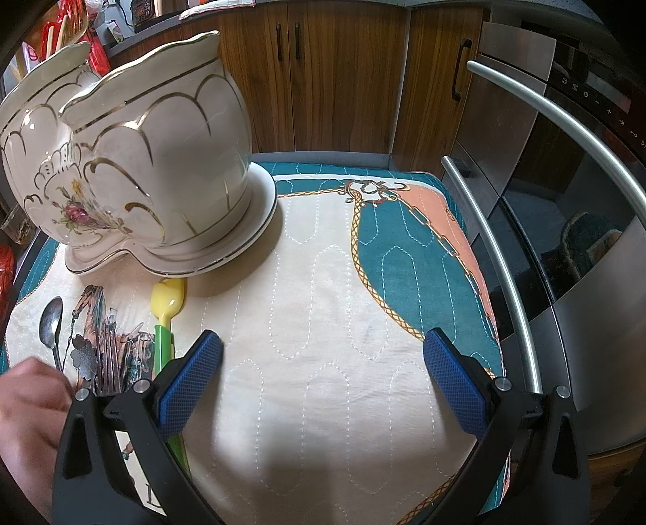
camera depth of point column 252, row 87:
725mm
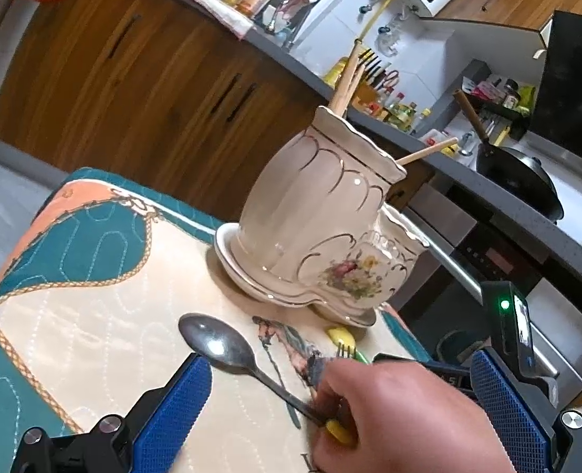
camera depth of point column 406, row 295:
670mm
